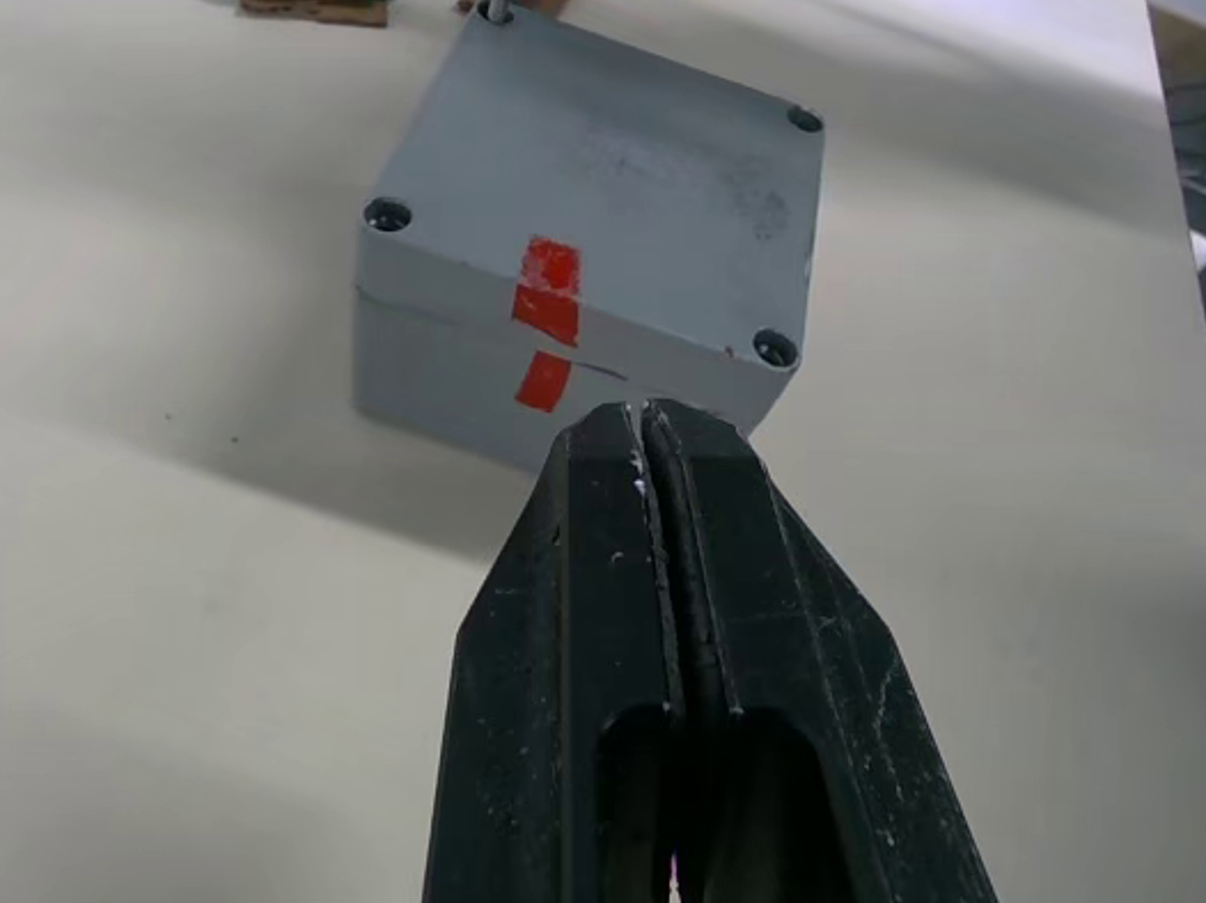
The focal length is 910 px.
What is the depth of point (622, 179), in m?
0.15
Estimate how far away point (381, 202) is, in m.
0.14
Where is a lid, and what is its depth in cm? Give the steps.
Location: (611, 207)
Edge pixels: (405, 142), (810, 257)
Apparent size = √((810 − 405)² + (257 − 142)²) = 421 px
Real size ≈ 7.1 cm
Distance from the camera = focal length × real size ÷ apparent size = 910 × 7.1 ÷ 421 = 15.3 cm
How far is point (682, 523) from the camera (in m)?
0.07
